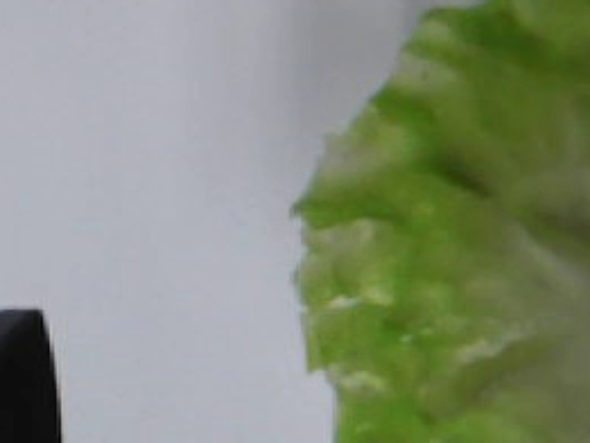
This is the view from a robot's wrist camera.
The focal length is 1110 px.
Does the spot at pixel [179, 116] appear deeper in the image than the spot at pixel [561, 333]? True or false?
Answer: true
What's the z-distance of the spot at pixel [204, 254] from the camera, in metres?
Answer: approx. 0.213 m
Along the viewing direction, how far away is the spot at pixel [236, 157], in metres?
Answer: approx. 0.206 m
What is the distance between the camera and the spot at pixel [256, 188], in metres?
Answer: approx. 0.207 m
Checking: how far is the spot at pixel [236, 157] from the spot at pixel [561, 333], in metres?
Answer: approx. 0.091 m
